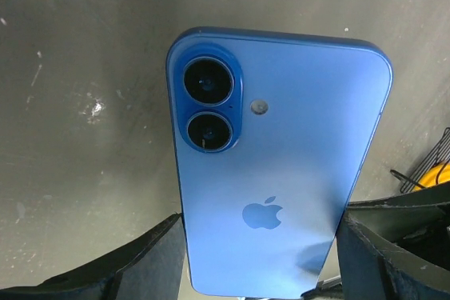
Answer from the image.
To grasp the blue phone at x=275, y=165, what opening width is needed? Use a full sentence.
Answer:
The width across the blue phone at x=275, y=165 works out to 0.069 m.
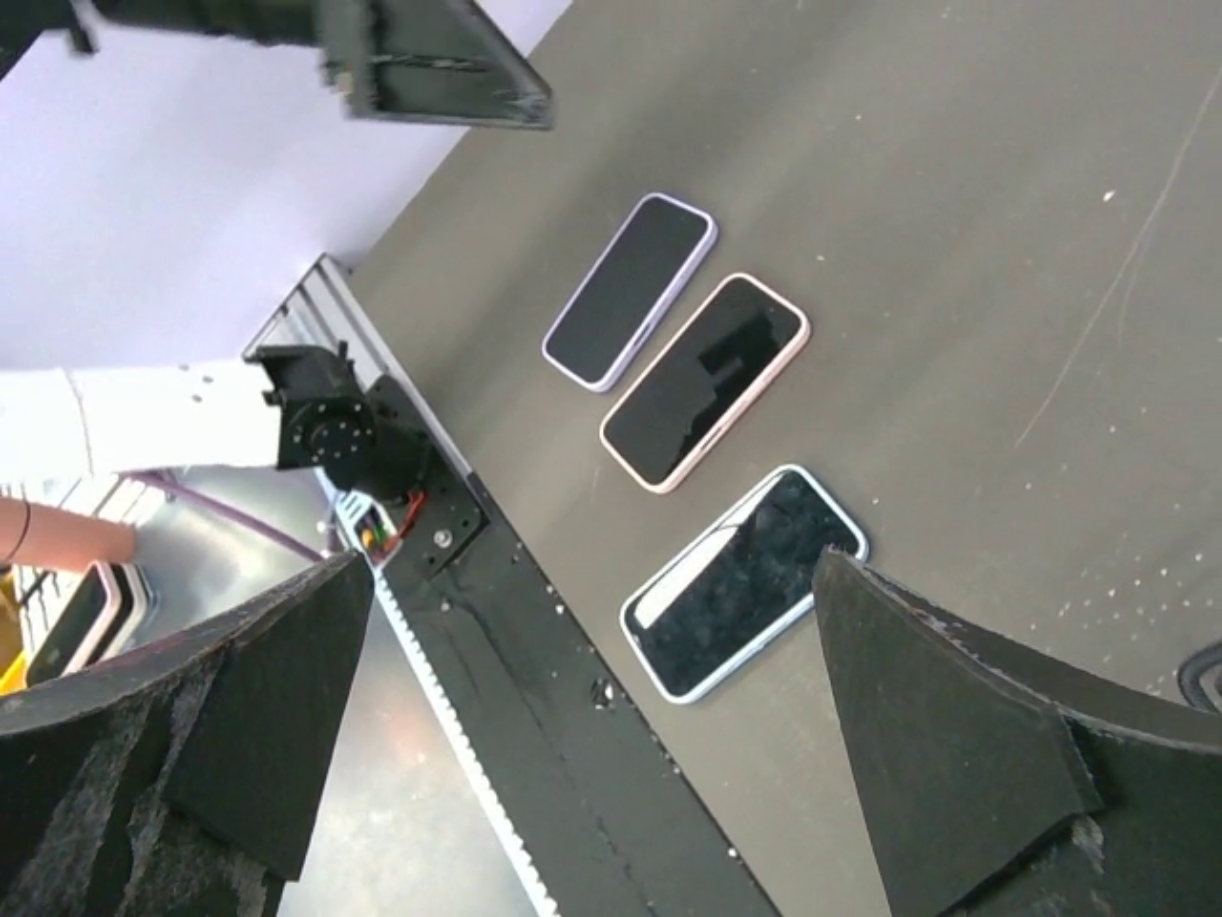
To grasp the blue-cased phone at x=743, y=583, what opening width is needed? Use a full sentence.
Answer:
The width across the blue-cased phone at x=743, y=583 works out to 0.078 m.
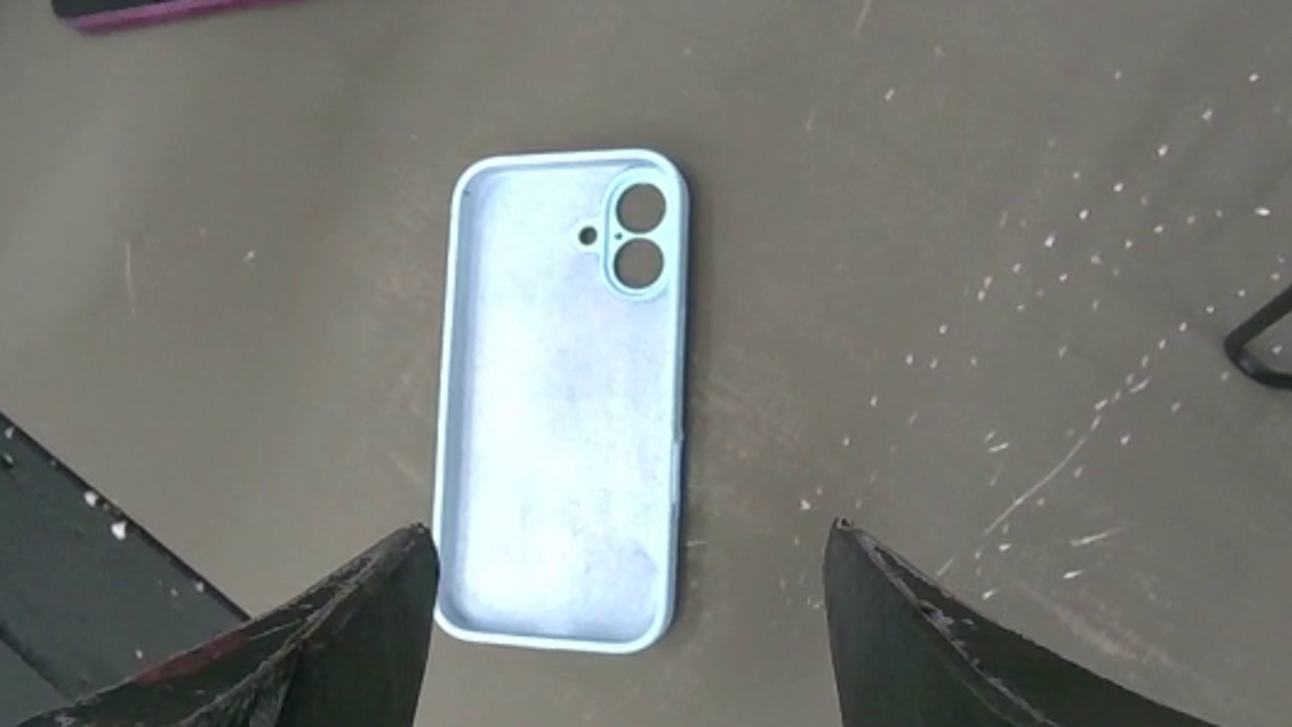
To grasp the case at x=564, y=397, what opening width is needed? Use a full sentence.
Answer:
The width across the case at x=564, y=397 works out to 0.078 m.
